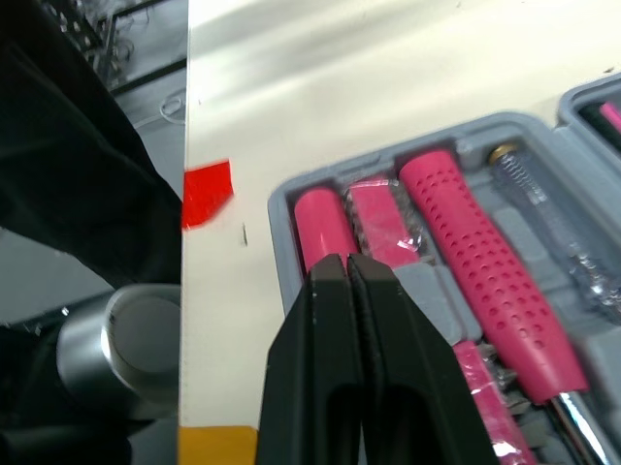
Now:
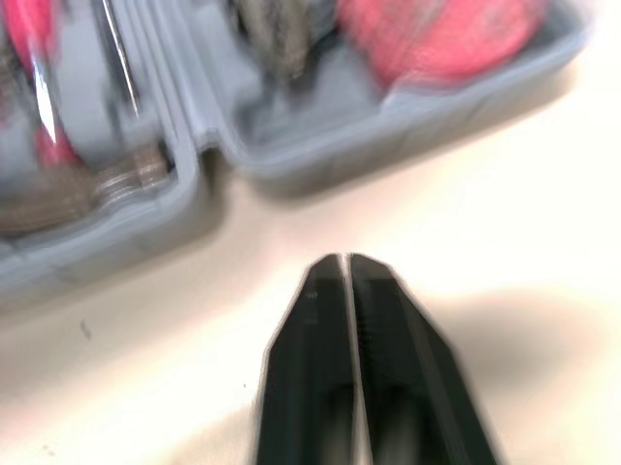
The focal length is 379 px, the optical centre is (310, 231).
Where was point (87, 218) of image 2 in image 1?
out of view
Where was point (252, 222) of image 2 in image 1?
out of view
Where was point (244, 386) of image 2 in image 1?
out of view
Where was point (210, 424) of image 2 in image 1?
out of view
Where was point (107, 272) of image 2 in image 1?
out of view
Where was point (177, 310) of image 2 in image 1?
out of view
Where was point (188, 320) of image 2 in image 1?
out of view
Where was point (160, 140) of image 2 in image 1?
out of view
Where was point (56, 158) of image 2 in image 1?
out of view
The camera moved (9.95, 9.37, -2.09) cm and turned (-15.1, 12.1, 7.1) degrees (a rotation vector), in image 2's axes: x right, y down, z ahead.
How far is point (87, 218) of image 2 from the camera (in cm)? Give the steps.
Match in image 1: out of view, so can't triangulate
Depth ≈ 11.5 cm
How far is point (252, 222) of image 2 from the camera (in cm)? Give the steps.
Match in image 1: out of view, so can't triangulate
Depth ≈ 11.7 cm
